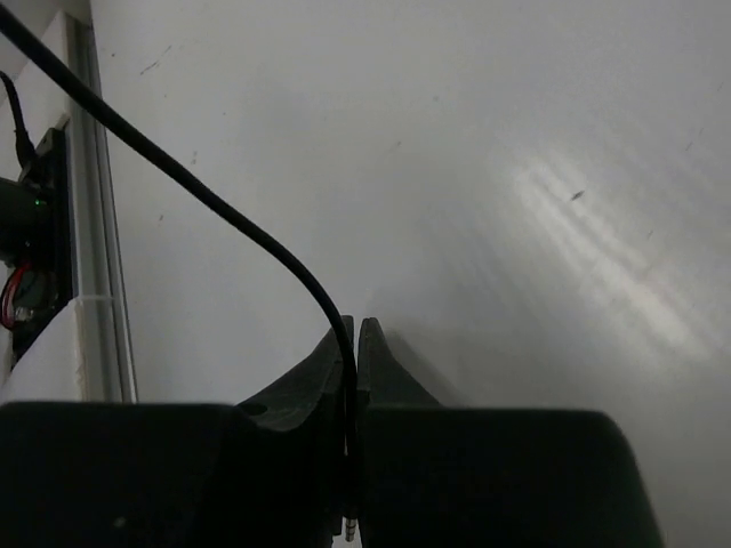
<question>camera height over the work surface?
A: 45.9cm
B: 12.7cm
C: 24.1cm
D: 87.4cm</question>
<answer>B</answer>
